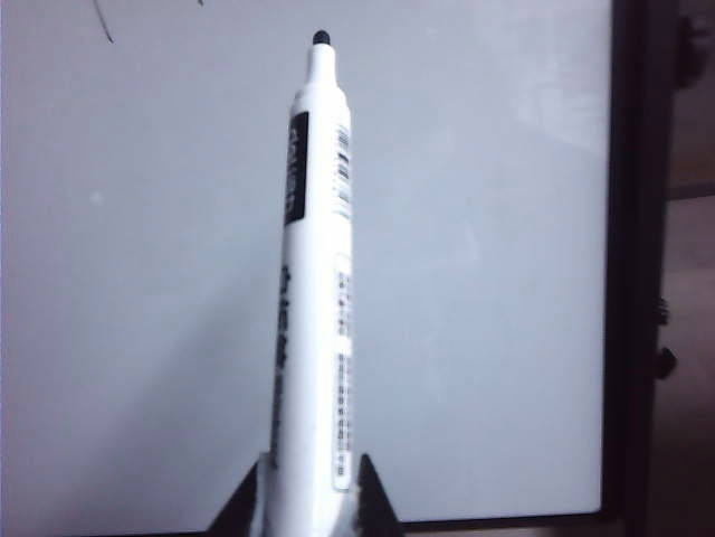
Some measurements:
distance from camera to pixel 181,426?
roughly 20.1 inches
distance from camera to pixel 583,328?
roughly 16.7 inches
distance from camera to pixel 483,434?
roughly 18.8 inches
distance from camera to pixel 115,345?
roughly 19.0 inches
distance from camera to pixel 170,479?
roughly 21.3 inches
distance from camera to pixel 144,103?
roughly 15.7 inches
